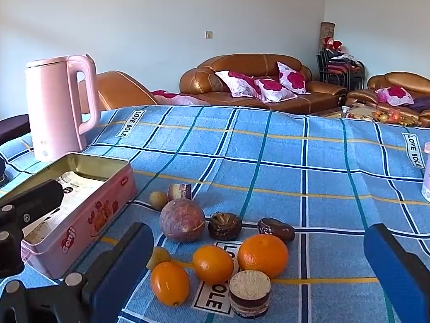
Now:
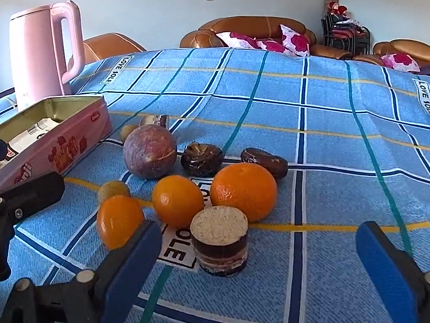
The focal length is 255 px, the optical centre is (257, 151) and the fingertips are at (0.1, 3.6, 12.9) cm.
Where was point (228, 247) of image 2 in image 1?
[258, 300]
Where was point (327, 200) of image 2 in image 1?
[325, 259]
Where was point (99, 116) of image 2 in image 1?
[127, 180]
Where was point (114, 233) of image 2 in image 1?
[170, 293]
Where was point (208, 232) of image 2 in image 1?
[243, 291]
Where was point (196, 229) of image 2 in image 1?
[234, 289]
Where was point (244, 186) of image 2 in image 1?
[264, 255]
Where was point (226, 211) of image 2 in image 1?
[254, 275]
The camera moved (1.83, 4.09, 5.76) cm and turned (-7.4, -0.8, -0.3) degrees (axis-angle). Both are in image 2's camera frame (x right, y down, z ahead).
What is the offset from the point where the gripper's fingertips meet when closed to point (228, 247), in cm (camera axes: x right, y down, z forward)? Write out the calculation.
Same point in image 1: (258, 300)
Lens distortion: significant, but it mostly cancels in the depth
Without the rotation = (258, 300) rotated by (7.4, 0.8, 0.3) degrees = (261, 259)
Parallax in x = 261 - 228 = 33 px
Pixels from centre = 261 - 257 = 4 px
Depth = (focal length · move right - pixels from centre · move ahead) / parallax = (255 · 1.83 - 4 · 5.76) / 33 = (466.65 - 23.04) / 33 = 443.61 / 33 = 13.4 cm
Right of the camera ≈ -1.6 cm
Down from the camera ≈ 5.4 cm
Offset = (right, down, depth) - fingertips = (-1.6, 5.4, 13.4) - (0.1, 3.6, 12.9) = (-1.7, 1.8, 0.5) cm
Is that point where the fingertips would close? no
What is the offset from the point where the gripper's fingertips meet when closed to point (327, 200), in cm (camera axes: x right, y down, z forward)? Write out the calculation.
Same point in image 1: (325, 259)
Lens distortion: too large to triangulate
Depth ≈ 19.8 cm
Right of the camera ≈ 5.6 cm
Down from the camera ≈ 4.0 cm
Offset = (right, down, depth) - fingertips = (5.6, 4.0, 19.8) - (0.1, 3.6, 12.9) = (5.5, 0.4, 6.9) cm
Is that point where the fingertips would close? no
